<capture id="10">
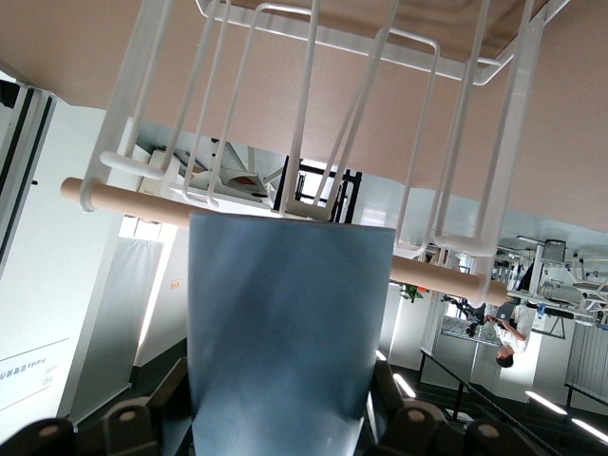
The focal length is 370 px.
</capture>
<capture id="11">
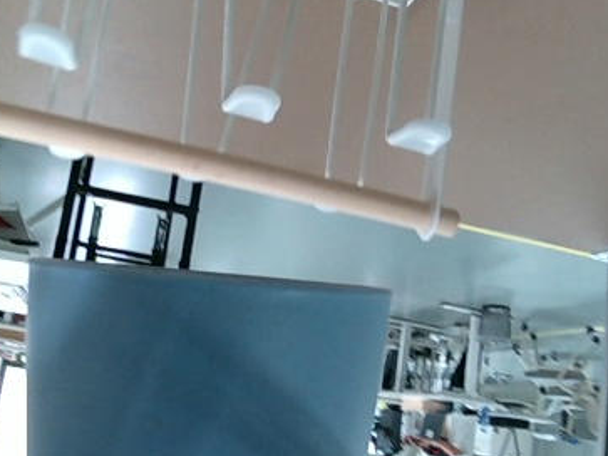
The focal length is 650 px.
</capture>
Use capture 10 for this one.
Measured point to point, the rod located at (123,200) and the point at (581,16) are 27.8 centimeters apart.
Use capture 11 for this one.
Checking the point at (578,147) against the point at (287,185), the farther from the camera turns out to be the point at (578,147).
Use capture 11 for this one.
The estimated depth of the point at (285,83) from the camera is 55.8 centimeters.
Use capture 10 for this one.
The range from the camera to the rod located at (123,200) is 19.7 centimeters.
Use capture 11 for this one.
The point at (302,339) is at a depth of 10.6 centimeters.
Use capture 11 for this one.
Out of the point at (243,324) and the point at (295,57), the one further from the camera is the point at (295,57).
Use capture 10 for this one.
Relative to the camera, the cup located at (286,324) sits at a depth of 10.6 centimeters.
